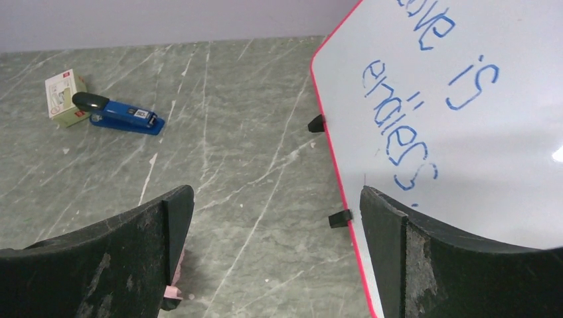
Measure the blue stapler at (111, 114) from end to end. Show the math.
Real size ≈ 15.0 cm
Endpoints: (73, 103), (160, 129)
Size in pixels = √((160 − 73)² + (129 − 103)²) = 91 px
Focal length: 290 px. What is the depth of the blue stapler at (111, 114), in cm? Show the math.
Distance from the camera = focal length × real size / size in pixels = 290 × 15.0 / 91 = 47.8 cm
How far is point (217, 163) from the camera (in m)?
0.454
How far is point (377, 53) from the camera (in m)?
0.372
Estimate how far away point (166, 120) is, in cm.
51.3
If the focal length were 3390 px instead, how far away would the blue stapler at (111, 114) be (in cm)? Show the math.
Distance from the camera = focal length × real size / size in pixels = 3390 × 15.0 / 91 = 558.8 cm
